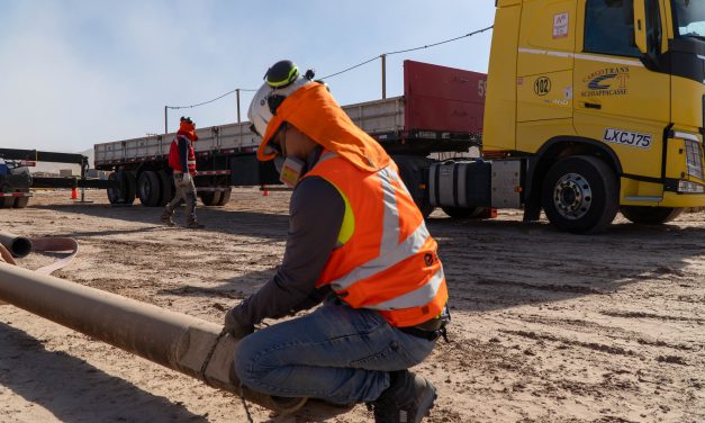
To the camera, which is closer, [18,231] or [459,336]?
[459,336]

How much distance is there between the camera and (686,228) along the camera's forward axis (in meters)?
9.35

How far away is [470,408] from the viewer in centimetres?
281

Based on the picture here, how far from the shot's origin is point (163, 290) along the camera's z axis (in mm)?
5348

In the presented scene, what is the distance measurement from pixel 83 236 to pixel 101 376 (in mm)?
6822

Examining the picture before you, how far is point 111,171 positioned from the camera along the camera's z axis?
20.2m

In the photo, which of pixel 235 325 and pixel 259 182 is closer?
pixel 235 325

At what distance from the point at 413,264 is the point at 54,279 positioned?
103 inches

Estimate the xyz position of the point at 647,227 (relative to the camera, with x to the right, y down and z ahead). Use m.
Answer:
(4.49, 0.25, 9.45)

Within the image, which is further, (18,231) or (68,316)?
(18,231)

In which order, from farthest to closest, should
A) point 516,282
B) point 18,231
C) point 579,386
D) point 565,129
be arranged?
point 18,231
point 565,129
point 516,282
point 579,386

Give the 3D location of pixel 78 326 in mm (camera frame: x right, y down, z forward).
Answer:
(-1484, 623, 3355)

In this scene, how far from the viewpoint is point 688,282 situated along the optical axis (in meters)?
5.42

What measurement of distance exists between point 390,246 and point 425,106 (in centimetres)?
862

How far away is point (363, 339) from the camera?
218 cm

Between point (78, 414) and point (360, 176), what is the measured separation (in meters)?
1.78

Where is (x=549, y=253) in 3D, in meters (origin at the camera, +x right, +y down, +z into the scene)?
(2.24, 0.48, 7.06)

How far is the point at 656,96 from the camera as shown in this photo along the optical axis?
24.3 feet

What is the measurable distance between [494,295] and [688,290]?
161cm

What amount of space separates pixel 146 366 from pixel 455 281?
3048 mm

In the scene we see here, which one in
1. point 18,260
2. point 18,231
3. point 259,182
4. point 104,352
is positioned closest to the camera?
point 104,352

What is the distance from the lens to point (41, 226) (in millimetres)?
11062

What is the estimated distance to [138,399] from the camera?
9.73ft
